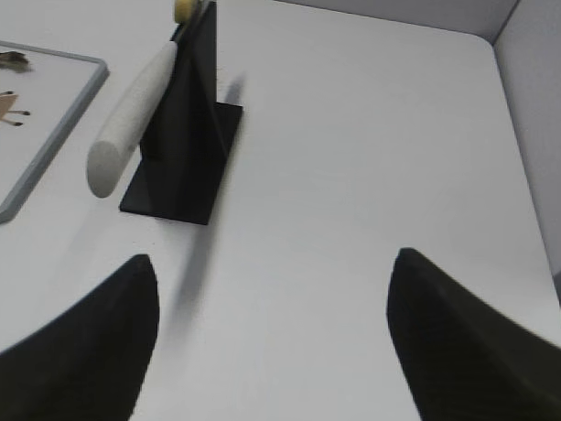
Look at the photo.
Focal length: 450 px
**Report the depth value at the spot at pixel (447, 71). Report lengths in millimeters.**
567 millimeters, roughly.

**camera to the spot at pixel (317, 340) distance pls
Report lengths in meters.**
It's 0.340 meters away.

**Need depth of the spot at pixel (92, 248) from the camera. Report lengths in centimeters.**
It's 36.6 centimeters away.

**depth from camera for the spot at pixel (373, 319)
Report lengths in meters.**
Around 0.355 meters.

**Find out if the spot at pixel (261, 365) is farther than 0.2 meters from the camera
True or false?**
true

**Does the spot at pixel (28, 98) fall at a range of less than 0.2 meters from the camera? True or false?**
false

